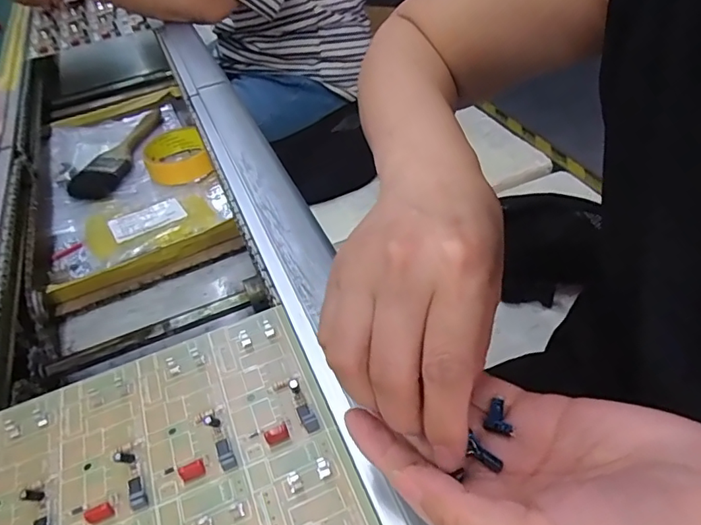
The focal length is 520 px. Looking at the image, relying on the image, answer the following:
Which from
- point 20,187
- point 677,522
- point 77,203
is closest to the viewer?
point 677,522

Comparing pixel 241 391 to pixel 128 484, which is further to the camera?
pixel 241 391

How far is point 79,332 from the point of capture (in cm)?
48.1

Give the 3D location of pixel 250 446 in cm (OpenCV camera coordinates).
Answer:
(-5.2, 9.6, 27.0)

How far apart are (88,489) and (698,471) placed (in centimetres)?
26.6

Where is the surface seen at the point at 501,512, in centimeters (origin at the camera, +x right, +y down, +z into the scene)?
(4.8, 7.9, 16.4)

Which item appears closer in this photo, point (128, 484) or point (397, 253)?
point (397, 253)

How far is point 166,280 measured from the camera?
51.6cm

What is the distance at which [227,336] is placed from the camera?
1.065 ft

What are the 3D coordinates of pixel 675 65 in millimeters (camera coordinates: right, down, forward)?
(138, -84, 218)

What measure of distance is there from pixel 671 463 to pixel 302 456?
0.162 metres

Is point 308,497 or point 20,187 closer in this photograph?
point 308,497

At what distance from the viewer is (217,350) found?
1.039 feet

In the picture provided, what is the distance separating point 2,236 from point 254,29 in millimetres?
578

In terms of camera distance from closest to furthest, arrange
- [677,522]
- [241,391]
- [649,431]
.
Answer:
[677,522], [649,431], [241,391]

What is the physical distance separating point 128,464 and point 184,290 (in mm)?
258

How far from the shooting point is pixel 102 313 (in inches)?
19.54

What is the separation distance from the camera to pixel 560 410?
0.211 metres

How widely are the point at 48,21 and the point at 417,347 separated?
2.919 feet

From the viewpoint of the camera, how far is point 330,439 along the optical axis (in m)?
0.268

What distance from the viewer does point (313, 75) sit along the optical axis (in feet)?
2.970

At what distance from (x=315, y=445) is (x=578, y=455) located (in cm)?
12.7

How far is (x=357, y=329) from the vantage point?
0.202 m
